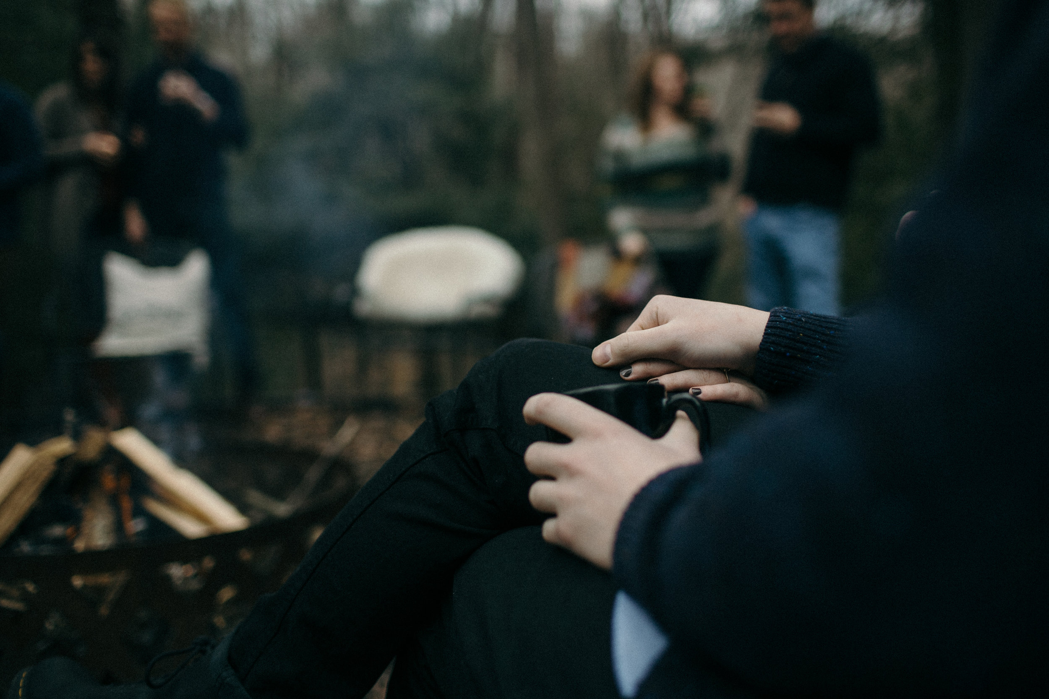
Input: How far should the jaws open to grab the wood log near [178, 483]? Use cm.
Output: 7.3 cm
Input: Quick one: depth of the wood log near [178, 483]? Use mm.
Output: 1801 mm
